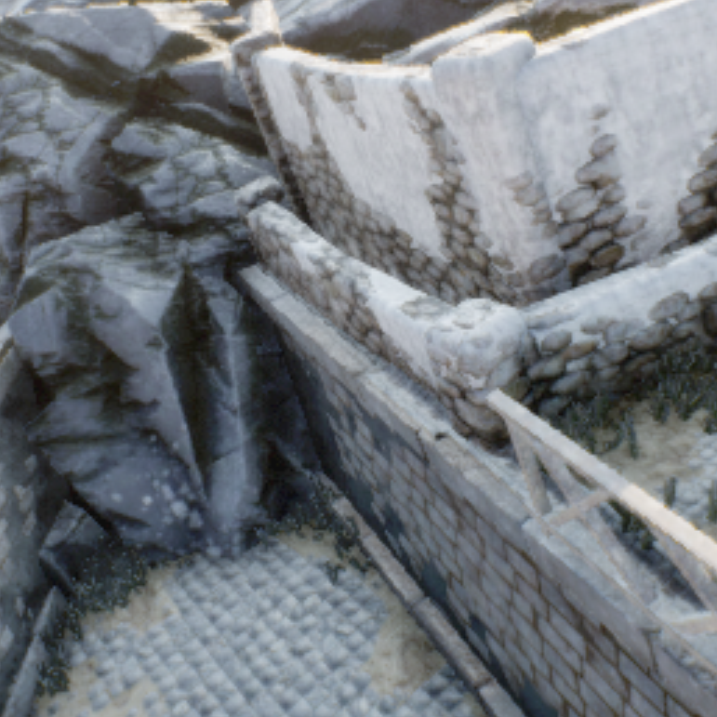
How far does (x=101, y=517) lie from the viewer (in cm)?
1481

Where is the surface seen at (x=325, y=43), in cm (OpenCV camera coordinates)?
(-66, -616, 1653)

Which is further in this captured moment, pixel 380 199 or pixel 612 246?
pixel 380 199

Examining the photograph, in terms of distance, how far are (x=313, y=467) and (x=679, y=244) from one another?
7177 mm

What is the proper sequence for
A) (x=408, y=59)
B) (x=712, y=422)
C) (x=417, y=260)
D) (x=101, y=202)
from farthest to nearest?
(x=101, y=202)
(x=408, y=59)
(x=417, y=260)
(x=712, y=422)

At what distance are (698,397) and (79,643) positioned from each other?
9.40 metres

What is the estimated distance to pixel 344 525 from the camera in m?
13.0

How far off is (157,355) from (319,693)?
5.14 metres

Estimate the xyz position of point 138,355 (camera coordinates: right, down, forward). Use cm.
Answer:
(-332, -13, 1346)

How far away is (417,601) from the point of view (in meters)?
11.1

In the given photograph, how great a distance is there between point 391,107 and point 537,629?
16.5 feet

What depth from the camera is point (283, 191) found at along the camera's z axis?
12967 millimetres

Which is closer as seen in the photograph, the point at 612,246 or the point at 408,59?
the point at 612,246

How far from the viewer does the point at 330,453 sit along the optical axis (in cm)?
1311

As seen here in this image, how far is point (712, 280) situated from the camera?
7.96 m

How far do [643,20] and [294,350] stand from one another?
7.22 meters

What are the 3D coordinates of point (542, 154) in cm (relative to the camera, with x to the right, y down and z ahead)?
(158, -179, 754)

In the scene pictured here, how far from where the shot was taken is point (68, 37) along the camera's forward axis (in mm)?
15153

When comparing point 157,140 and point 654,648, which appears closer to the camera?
point 654,648

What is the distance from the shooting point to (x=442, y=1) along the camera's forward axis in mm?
14992

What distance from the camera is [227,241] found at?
536 inches

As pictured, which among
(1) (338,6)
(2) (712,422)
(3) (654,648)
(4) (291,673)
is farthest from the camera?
(1) (338,6)

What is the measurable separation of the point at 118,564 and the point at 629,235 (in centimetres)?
935
